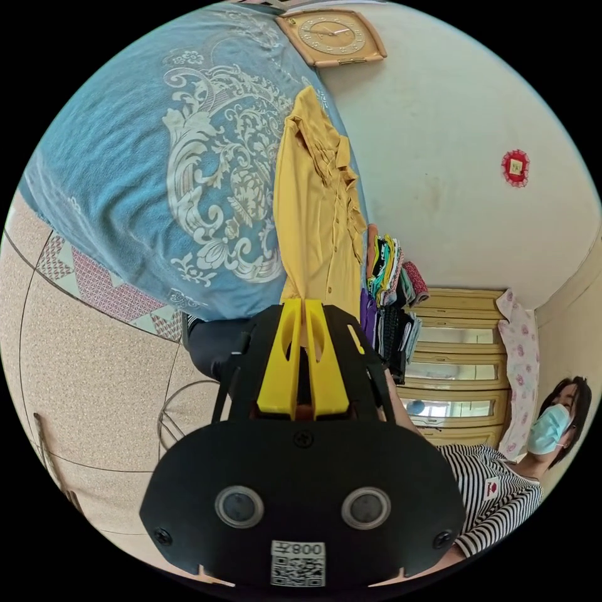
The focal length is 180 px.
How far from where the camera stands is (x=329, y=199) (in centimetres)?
39.3

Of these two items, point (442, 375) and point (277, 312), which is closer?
point (277, 312)

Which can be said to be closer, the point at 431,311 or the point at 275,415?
the point at 275,415

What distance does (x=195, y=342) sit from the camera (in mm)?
354

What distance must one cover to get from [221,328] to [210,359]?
0.067 metres

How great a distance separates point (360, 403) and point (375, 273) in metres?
0.936

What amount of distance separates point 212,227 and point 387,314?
1.199 meters

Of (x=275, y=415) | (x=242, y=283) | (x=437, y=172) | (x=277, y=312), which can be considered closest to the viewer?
(x=275, y=415)

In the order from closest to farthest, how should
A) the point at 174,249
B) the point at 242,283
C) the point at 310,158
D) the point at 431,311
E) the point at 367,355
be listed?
the point at 367,355 < the point at 174,249 < the point at 242,283 < the point at 310,158 < the point at 431,311

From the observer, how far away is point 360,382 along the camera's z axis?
6.9 cm

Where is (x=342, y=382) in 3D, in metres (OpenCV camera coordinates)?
(0.017, 0.032, 0.069)

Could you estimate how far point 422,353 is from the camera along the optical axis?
134.2cm

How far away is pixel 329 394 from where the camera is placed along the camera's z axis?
0.214 feet

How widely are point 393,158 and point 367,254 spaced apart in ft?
1.804

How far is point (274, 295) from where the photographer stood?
22.8 cm

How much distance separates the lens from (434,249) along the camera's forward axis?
1.103m

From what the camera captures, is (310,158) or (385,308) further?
(385,308)

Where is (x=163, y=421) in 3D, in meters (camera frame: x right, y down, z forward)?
(-0.528, 0.433, 0.451)

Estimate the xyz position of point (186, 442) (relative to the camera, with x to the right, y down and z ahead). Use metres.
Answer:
(-0.040, 0.047, 0.041)

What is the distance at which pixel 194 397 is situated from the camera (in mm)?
589

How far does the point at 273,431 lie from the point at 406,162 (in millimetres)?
1096

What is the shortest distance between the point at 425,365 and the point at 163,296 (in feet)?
5.868

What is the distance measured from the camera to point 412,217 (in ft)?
3.050
